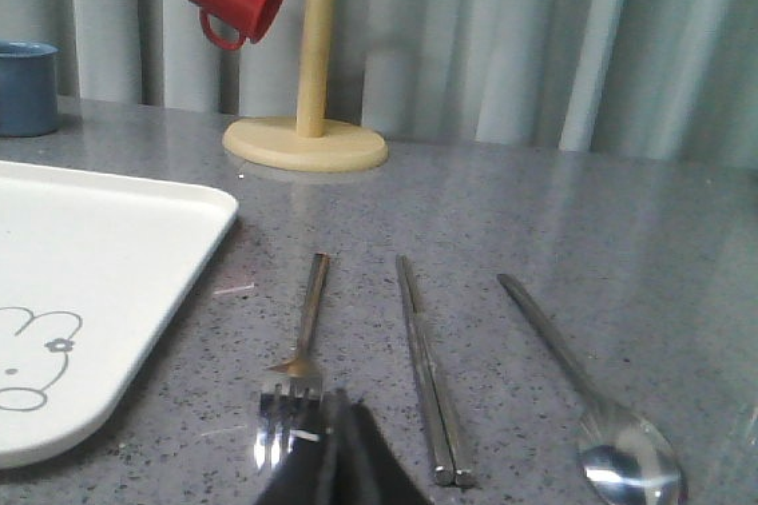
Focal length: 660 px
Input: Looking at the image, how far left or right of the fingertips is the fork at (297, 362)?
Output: The arm's lateral step to align the jaws with the fork at (297, 362) is 0.016 metres left.
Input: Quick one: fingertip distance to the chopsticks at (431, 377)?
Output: The chopsticks at (431, 377) sits 0.172 metres from the gripper's fingertips.
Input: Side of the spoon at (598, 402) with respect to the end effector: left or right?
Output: In this image, the spoon at (598, 402) sits on the gripper's right.
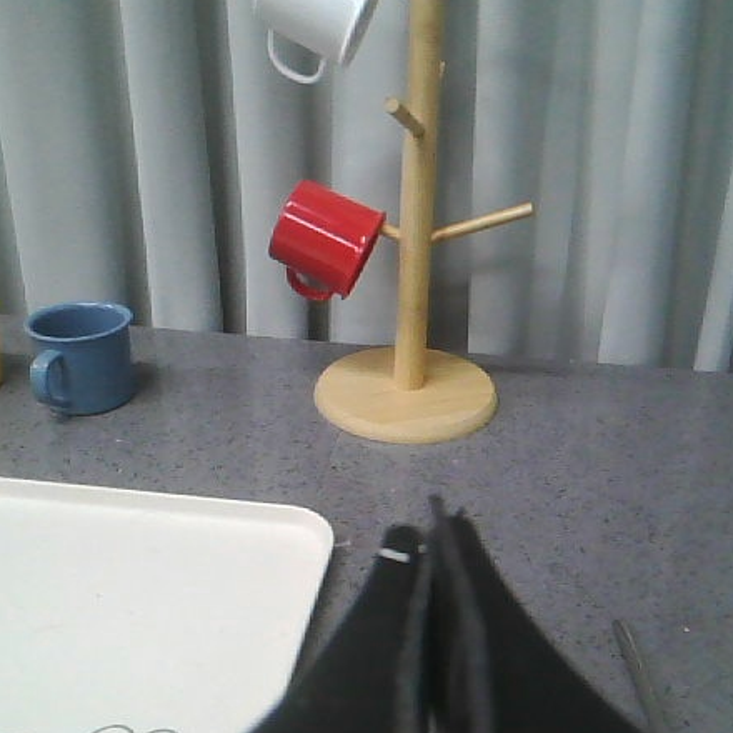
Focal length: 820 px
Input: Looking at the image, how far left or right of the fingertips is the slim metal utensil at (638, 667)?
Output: The arm's lateral step to align the jaws with the slim metal utensil at (638, 667) is 0.108 metres right.
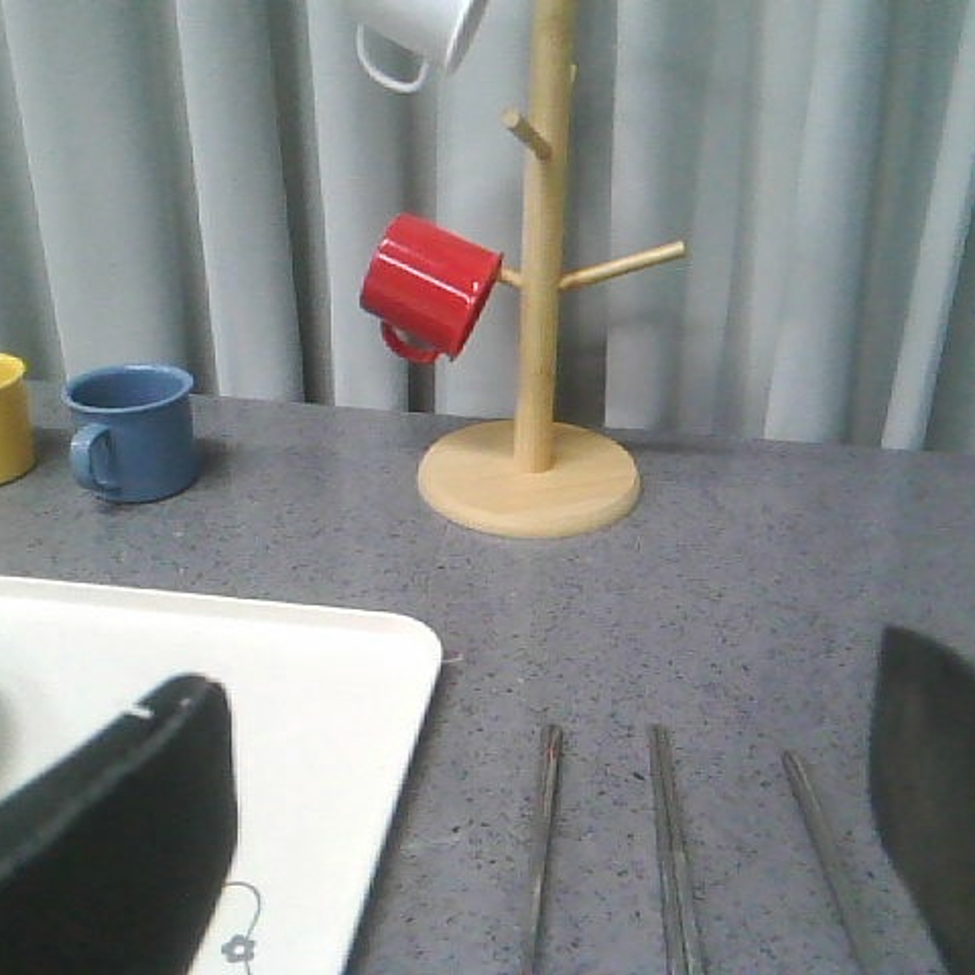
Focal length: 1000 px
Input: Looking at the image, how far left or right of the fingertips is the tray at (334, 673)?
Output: The arm's lateral step to align the jaws with the tray at (334, 673) is 0.105 metres left.
